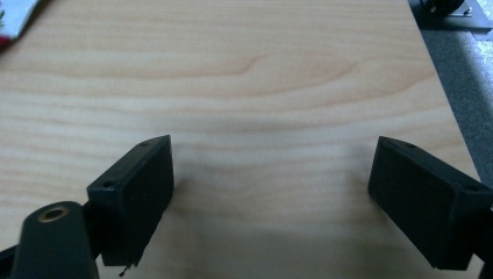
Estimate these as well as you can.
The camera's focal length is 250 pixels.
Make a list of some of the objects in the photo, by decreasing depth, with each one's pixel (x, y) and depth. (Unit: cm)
1. black metal bracket: [447, 214], 7.3 cm
2. black metal bracket: [126, 205], 7.3 cm

